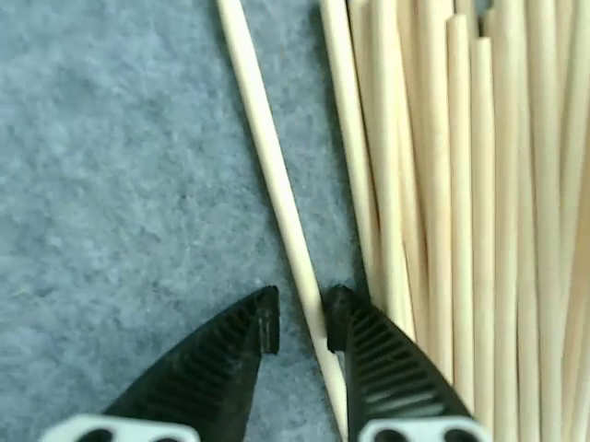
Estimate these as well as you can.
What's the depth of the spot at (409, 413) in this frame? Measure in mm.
79 millimeters
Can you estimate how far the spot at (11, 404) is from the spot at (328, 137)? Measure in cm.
12.0 centimeters
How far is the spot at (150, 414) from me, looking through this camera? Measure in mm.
78 millimeters
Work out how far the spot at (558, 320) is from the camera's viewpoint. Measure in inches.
4.6 inches
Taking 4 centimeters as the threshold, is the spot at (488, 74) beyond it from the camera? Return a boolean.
true
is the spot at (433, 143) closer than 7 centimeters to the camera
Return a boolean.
false
